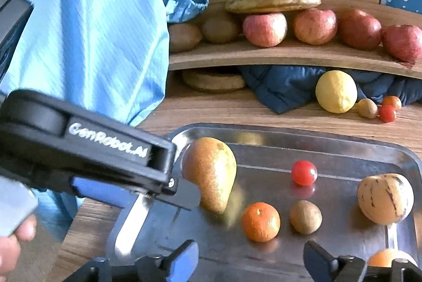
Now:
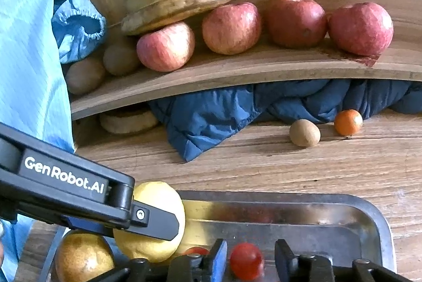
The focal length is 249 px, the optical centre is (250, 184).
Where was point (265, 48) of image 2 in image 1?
[337, 45]
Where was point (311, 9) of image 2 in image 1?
[374, 23]
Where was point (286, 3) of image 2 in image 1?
[358, 16]
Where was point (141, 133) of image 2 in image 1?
[228, 92]
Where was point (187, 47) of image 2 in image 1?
[284, 32]
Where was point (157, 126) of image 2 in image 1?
[244, 88]
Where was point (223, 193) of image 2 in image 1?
[315, 132]
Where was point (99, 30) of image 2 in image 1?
[205, 2]
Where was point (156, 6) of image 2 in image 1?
out of view
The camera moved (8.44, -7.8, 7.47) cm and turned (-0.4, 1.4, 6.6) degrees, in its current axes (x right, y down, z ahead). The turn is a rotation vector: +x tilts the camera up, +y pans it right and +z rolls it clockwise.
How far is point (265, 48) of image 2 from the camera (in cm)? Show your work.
In image 1: (337, 45)
Lens distortion: too large to triangulate
Estimated depth: about 25.4 cm
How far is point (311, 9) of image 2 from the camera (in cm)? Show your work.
In image 1: (374, 23)
Lens distortion: too large to triangulate
Estimated depth: about 20.3 cm
